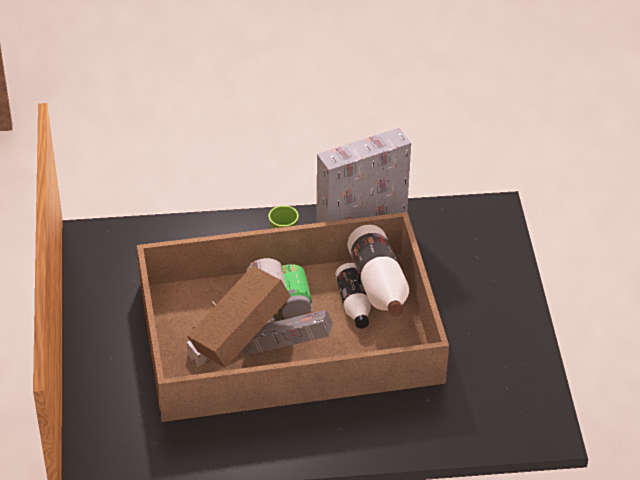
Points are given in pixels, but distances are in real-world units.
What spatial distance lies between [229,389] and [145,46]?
2.56 meters

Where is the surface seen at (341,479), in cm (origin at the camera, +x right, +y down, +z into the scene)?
(4.3, 48.1, 354.9)

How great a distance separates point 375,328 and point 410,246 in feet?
0.65

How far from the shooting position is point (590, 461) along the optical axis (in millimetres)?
4722

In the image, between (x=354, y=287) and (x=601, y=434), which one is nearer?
(x=354, y=287)

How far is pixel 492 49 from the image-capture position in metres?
5.95

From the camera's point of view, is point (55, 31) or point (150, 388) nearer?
point (150, 388)

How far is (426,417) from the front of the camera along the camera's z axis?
11.995 feet

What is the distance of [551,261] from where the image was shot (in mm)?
5249

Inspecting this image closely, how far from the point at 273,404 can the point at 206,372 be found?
169 mm

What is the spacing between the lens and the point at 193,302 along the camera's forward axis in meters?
3.88

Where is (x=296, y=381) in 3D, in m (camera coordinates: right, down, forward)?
(-0.048, 0.290, 3.629)

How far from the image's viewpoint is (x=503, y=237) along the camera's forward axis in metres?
4.03

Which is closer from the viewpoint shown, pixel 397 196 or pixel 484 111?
pixel 397 196

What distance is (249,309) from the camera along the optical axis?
3633 mm

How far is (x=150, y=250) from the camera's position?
3.84 meters

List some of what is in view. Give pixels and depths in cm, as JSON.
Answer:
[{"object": "box", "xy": [239, 316], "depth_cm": 363.0}]

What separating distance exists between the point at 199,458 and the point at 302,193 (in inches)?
77.53
